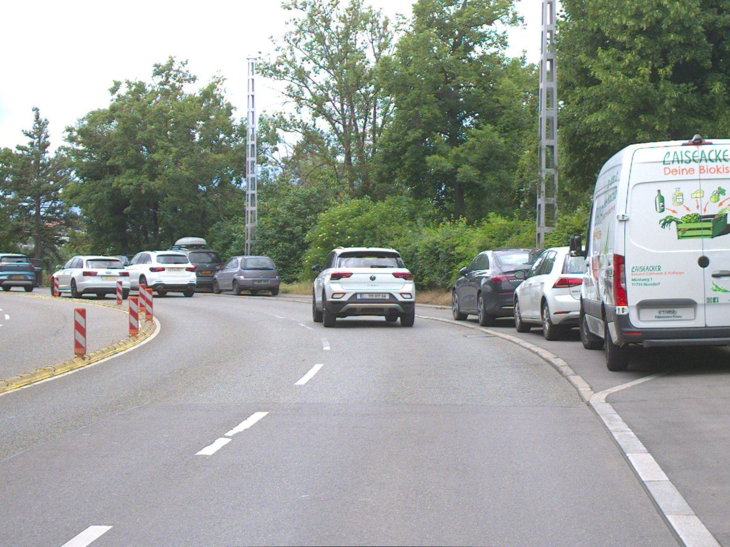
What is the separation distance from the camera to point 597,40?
35249mm

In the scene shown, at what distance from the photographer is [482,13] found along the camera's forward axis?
173ft

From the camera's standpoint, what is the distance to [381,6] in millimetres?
67484

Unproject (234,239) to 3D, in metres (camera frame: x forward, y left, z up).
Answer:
(63.09, 5.27, 1.36)

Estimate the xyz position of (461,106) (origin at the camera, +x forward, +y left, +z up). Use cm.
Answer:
(5129, -318, 543)

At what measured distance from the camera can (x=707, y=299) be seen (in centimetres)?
1710

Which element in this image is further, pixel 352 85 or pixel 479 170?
pixel 352 85

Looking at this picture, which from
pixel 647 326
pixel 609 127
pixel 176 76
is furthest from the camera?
pixel 176 76

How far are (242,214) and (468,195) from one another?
54.8 feet

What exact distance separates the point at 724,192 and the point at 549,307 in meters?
8.13

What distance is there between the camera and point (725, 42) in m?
33.5

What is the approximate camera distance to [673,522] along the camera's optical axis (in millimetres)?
8848

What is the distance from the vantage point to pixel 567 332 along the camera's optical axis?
24.1 metres

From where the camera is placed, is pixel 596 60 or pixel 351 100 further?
pixel 351 100

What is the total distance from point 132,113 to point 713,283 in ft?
168

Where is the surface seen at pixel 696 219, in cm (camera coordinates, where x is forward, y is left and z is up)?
(1715, -364, 59)

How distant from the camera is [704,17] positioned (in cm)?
3273

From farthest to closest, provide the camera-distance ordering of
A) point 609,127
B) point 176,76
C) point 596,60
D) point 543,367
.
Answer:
1. point 176,76
2. point 609,127
3. point 596,60
4. point 543,367

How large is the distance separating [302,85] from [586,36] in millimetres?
34986

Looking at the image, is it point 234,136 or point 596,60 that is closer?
point 596,60

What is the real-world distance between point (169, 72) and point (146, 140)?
4255 millimetres

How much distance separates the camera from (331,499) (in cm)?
955

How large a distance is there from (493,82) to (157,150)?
20.5m
